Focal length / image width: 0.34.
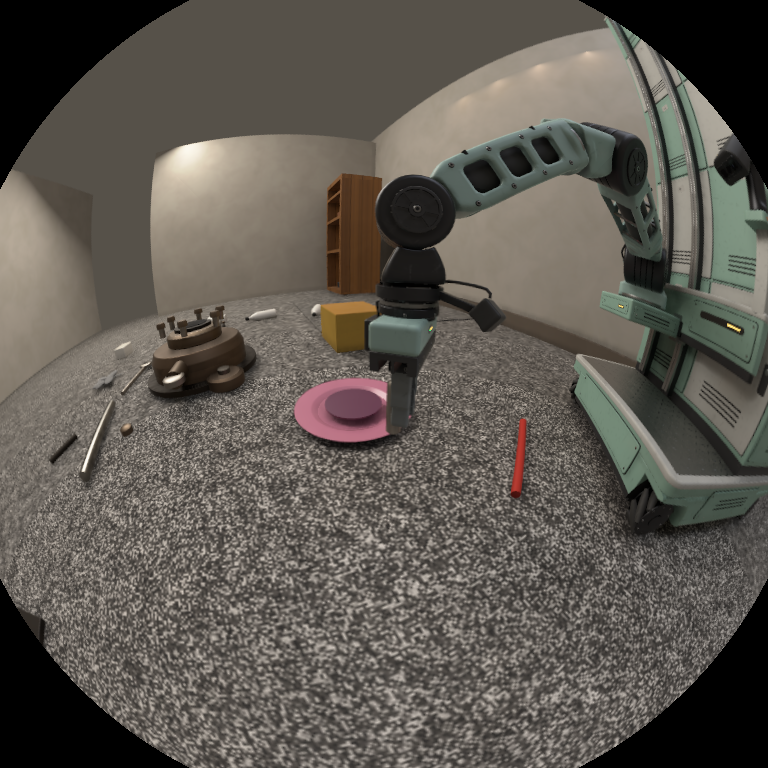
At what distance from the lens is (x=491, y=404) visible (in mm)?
692

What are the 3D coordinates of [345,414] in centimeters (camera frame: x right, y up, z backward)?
(-8.9, -7.1, -59.5)

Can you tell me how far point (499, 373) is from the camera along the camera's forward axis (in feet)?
2.916

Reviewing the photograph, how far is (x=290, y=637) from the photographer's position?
0.620 feet

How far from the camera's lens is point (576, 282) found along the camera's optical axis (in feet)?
3.575

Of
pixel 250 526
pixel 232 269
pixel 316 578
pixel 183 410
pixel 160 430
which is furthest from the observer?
pixel 232 269

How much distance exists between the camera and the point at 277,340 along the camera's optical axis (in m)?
1.185

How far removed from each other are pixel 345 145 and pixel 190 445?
148.97 inches

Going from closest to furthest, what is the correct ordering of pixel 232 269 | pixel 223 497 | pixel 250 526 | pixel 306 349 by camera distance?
1. pixel 250 526
2. pixel 223 497
3. pixel 306 349
4. pixel 232 269

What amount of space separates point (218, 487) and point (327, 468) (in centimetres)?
22.0

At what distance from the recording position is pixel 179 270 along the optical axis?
2.217 metres

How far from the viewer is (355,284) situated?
254.8 cm

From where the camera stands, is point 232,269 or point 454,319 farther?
point 232,269

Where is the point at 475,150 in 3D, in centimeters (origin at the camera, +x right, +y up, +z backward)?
(8.4, 21.6, -16.0)

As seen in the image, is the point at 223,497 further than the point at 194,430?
No

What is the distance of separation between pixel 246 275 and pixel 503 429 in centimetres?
320.3

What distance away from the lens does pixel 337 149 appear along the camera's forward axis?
235.7 cm

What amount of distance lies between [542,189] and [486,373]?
51.27 inches

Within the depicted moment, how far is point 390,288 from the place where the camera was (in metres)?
0.227

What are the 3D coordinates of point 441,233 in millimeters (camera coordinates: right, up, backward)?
(50, 131, -196)

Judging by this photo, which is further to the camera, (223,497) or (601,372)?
(601,372)

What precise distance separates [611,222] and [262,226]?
3312mm

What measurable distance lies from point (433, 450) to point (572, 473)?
32.0 centimetres
